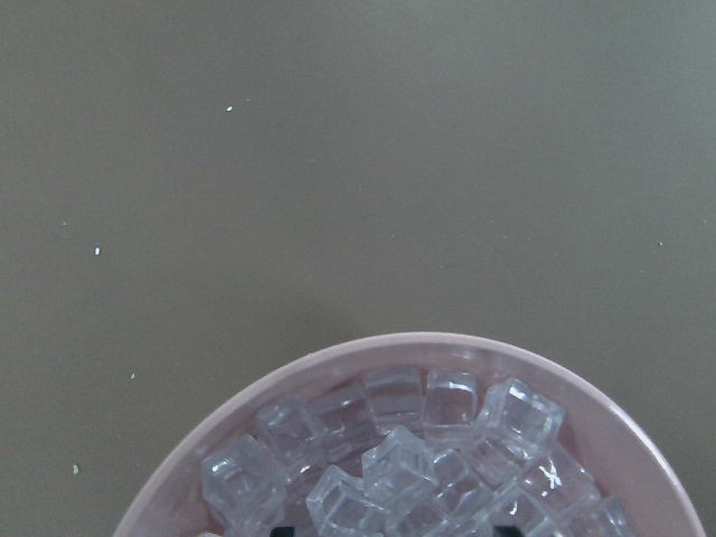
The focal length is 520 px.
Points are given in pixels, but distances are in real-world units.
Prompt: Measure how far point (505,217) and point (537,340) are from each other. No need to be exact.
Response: Approximately 7 cm

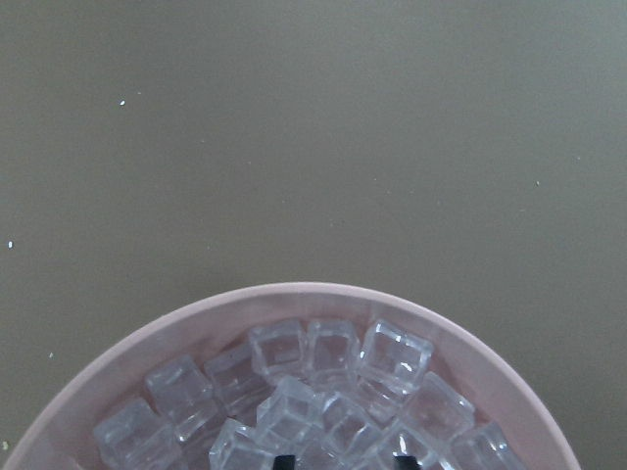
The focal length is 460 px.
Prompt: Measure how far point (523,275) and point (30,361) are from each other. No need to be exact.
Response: Approximately 27 cm

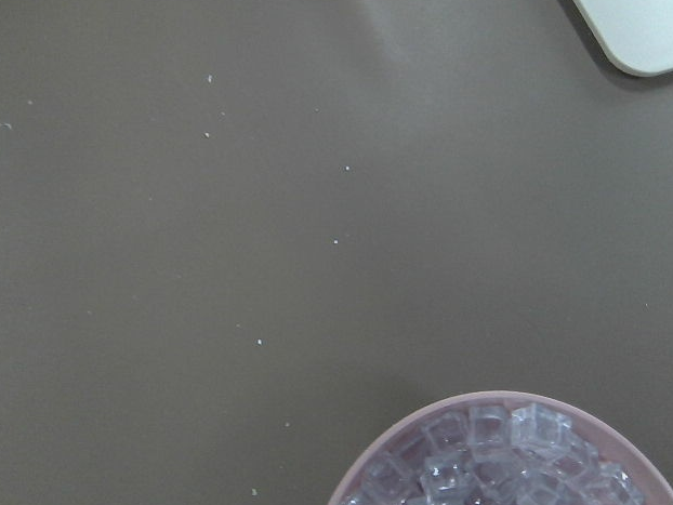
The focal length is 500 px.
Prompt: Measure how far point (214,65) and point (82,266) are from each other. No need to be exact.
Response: Approximately 20 cm

